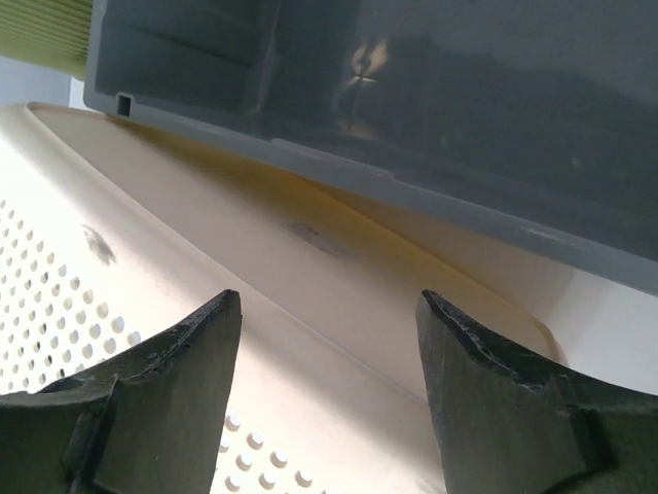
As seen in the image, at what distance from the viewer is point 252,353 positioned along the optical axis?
0.481 ft

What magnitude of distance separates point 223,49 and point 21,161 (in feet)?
0.689

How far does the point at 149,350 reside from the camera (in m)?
0.093

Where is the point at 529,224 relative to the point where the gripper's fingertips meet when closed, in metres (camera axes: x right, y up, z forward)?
(0.083, 0.026, 0.031)

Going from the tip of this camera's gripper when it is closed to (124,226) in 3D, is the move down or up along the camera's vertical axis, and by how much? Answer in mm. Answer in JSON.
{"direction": "up", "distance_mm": 25}

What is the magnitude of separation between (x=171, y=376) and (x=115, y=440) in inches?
0.83

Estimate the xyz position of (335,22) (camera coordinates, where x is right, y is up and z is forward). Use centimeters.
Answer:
(0.6, 19.5, 38.3)

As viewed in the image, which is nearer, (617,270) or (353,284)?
(617,270)

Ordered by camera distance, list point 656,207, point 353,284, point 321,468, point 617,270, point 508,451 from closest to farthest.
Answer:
point 508,451 < point 321,468 < point 617,270 < point 353,284 < point 656,207

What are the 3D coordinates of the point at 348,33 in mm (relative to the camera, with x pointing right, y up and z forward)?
(16, 183, 379)

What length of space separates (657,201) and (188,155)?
307 mm

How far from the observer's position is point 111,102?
0.294 meters

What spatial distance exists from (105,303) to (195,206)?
0.059 m

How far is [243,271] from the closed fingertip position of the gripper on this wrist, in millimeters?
40

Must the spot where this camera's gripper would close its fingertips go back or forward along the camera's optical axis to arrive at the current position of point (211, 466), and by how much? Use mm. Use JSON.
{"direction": "back", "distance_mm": 37}

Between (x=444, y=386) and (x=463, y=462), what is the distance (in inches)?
0.76

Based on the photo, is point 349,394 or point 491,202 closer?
point 349,394

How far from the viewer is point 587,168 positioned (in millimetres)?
304

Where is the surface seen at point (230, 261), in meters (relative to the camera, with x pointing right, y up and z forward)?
(-0.038, -0.006, 0.174)

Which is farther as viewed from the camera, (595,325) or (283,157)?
(595,325)

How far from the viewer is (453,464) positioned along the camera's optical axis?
10.5 cm

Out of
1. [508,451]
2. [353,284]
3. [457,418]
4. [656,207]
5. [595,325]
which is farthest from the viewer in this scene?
[595,325]

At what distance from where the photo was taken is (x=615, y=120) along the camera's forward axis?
294 millimetres

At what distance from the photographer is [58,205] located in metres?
0.195

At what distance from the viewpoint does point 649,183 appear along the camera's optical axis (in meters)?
0.289

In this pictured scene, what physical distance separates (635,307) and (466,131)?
17.4 centimetres

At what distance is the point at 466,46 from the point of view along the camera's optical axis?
13.15 inches
